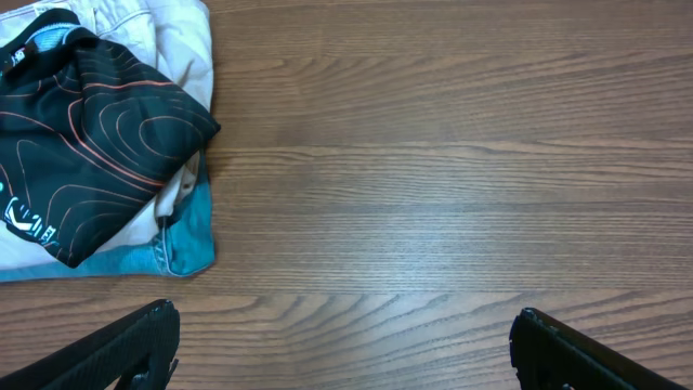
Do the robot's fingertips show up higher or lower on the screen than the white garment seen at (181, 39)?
lower

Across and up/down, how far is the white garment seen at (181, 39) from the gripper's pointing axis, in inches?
7.0 in left, 2.3 in up

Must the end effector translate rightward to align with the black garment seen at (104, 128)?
nope

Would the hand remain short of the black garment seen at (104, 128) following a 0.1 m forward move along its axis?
yep

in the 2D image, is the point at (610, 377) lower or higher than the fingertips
lower

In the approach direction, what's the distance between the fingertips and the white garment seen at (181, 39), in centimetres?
33.9 cm

